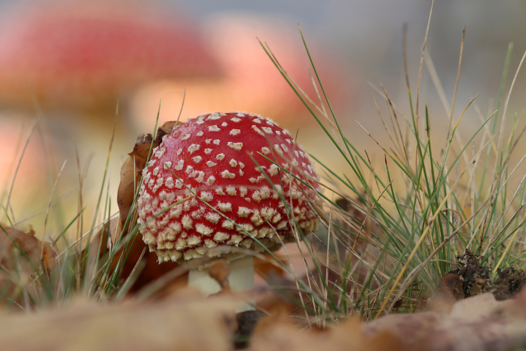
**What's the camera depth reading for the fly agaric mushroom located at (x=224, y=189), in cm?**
approx. 15.3 centimetres

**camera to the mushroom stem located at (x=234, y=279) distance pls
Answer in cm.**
approx. 17.4 centimetres

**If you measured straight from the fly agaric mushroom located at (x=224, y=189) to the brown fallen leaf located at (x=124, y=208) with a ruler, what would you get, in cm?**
approx. 4.2 centimetres

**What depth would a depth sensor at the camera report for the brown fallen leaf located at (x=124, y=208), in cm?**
approx. 17.0 centimetres

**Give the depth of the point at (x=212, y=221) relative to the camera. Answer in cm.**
approx. 15.2 centimetres

